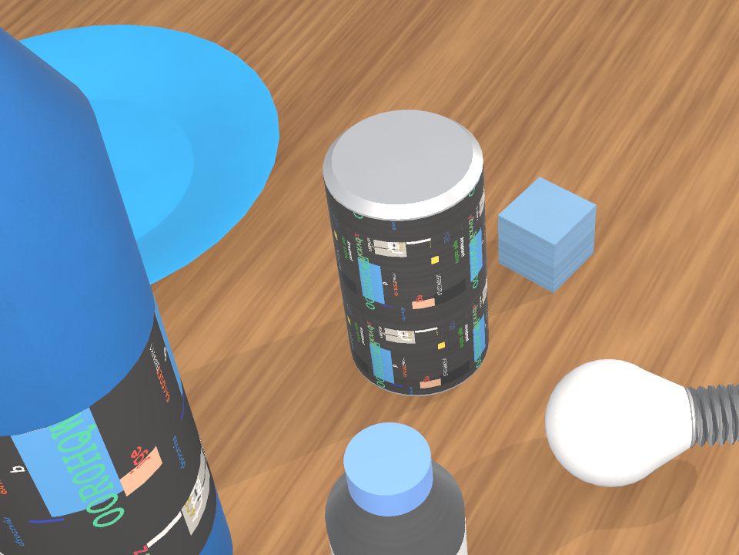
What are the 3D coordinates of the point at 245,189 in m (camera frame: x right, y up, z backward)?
(-0.065, 0.047, -0.655)

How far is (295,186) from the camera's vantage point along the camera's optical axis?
2.234ft

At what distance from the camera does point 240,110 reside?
2.314 ft

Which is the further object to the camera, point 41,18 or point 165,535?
point 41,18

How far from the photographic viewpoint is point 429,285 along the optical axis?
0.516m

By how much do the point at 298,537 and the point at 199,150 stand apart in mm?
258

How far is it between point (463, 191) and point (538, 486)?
136mm

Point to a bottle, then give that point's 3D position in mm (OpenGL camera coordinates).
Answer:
[394,498], at (8, -74, -416)

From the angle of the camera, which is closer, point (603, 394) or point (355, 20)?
point (603, 394)

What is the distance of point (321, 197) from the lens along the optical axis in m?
0.673

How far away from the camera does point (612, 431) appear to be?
0.497 m

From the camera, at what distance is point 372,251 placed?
50.5 cm

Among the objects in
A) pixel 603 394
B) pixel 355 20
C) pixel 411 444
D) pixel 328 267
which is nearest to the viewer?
pixel 411 444

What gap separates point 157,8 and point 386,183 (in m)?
0.372

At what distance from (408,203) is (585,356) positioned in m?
0.144

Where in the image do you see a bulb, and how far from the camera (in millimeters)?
(632, 421), 497 millimeters

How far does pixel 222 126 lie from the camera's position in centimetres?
70.4

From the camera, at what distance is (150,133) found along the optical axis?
716mm

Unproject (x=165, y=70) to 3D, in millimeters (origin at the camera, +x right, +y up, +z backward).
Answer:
(-122, 124, -742)
